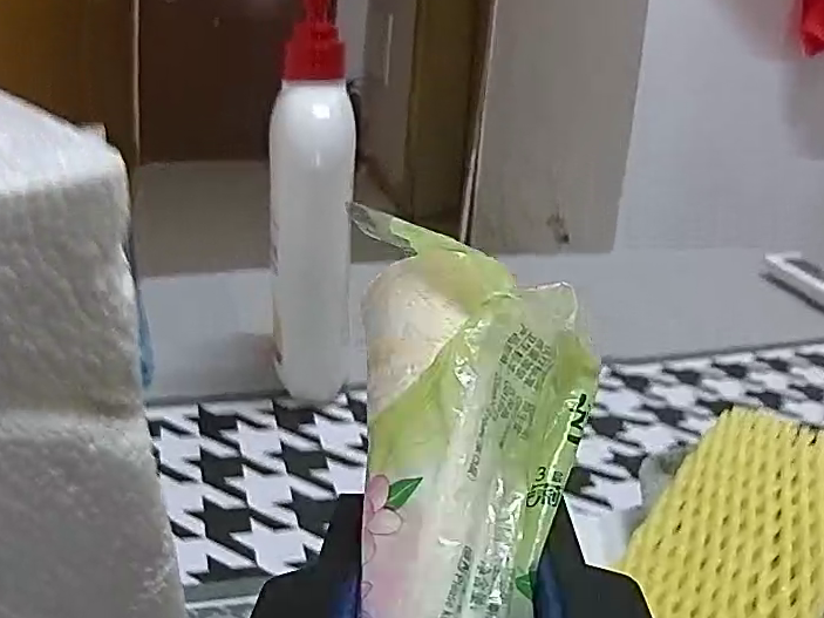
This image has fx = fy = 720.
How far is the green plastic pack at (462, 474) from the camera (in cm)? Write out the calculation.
Real size ≈ 2.9 cm
Edges: (368, 475), (567, 474)
Size in pixels = √((567 − 368)² + (475 − 474)²) = 199 px
Depth = focal length × real size ÷ size in pixels = 720 × 2.9 ÷ 199 = 10.5 cm
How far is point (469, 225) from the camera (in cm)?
227.2
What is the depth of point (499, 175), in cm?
201.7
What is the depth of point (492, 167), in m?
2.055
